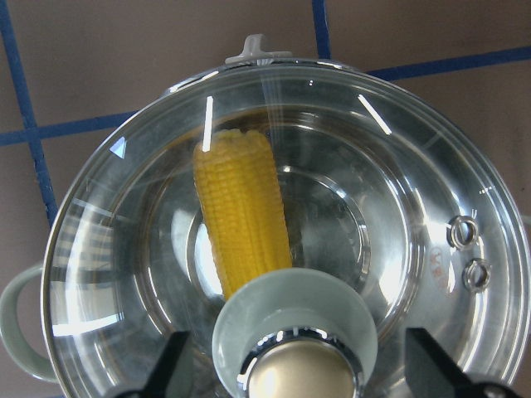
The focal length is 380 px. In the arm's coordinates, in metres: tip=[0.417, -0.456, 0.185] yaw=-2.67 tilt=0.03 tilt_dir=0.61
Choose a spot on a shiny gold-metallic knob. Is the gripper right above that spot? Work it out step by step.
Shiny gold-metallic knob: at (299, 378)
Spot straight below the gripper: (296, 340)
Offset right in the image ≈ 0.001 m
Offset up in the image ≈ -0.007 m
Image right, in the arm's axes = (cos(yaw), sin(yaw)) = (cos(-2.67), sin(-2.67)) = (-0.891, -0.454)
Image up, in the arm's axes = (-sin(yaw), cos(yaw)) = (0.454, -0.891)
Move = offset right × image right + offset up × image up = 0.001 × (-0.891, -0.454) + (-0.007) × (0.454, -0.891) = (-0.004, 0.006) m
New position = tip + move = (0.417, -0.456) + (-0.004, 0.006) = (0.413, -0.450) m
Length of the move = √((-0.004)² + 0.006²) = 0.007 m
Lined up (within 0.02 m)? 0.007 < 0.02, so yes
